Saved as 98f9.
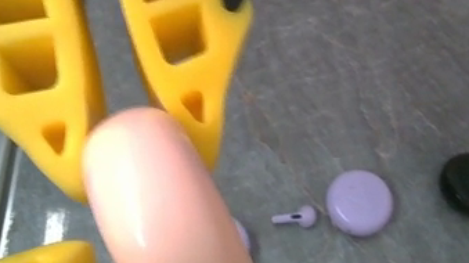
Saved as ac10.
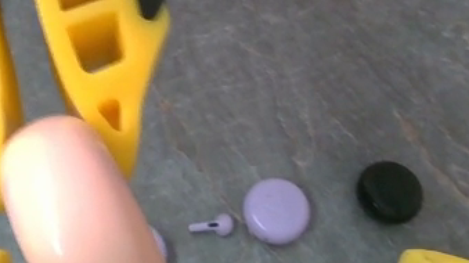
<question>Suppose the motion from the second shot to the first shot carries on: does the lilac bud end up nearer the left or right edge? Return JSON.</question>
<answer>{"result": "right"}</answer>
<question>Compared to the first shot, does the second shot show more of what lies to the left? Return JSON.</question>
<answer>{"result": "no"}</answer>
